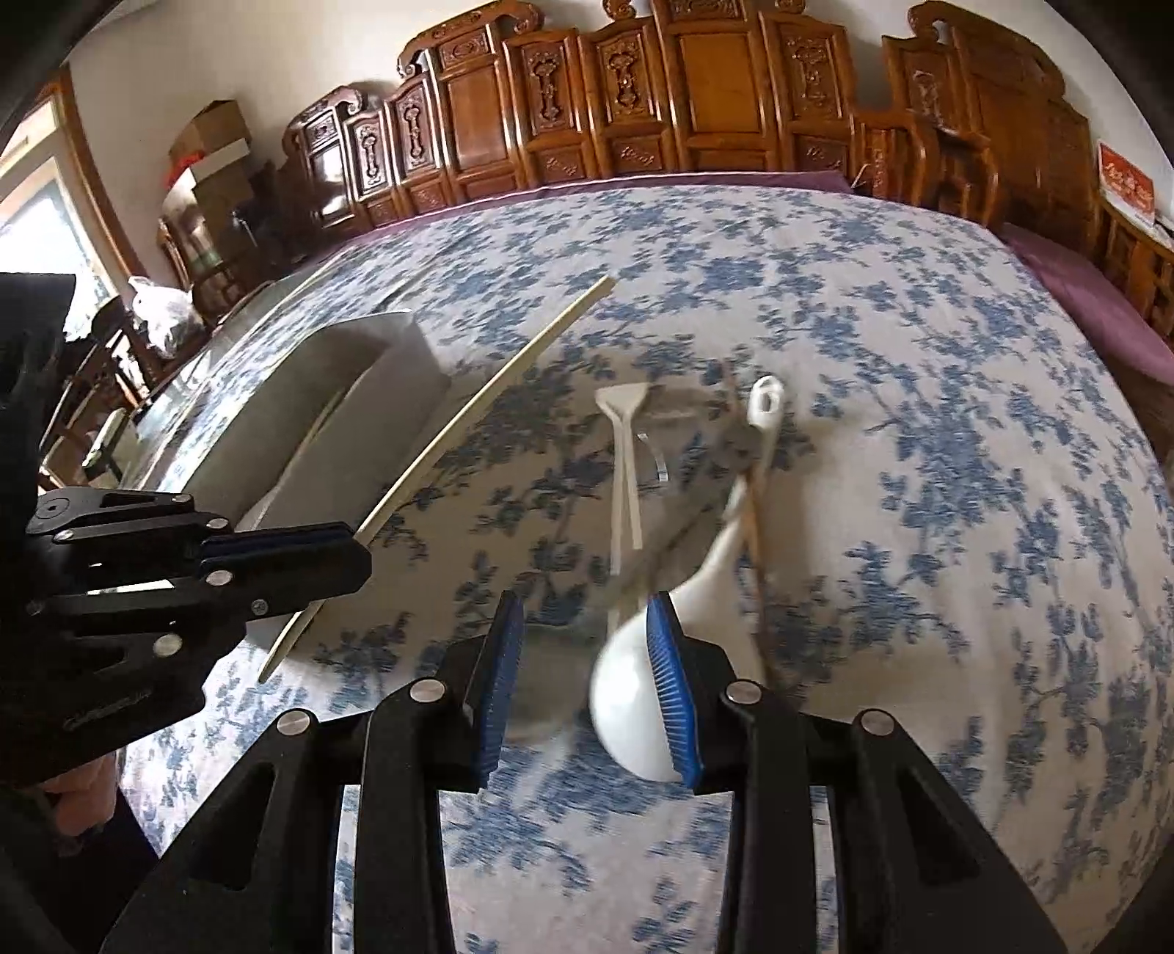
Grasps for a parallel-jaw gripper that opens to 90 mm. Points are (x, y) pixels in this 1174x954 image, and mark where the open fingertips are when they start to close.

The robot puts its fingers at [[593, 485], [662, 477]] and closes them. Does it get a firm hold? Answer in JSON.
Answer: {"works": true}

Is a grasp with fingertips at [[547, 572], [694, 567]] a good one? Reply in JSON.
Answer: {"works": false, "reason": "slips"}

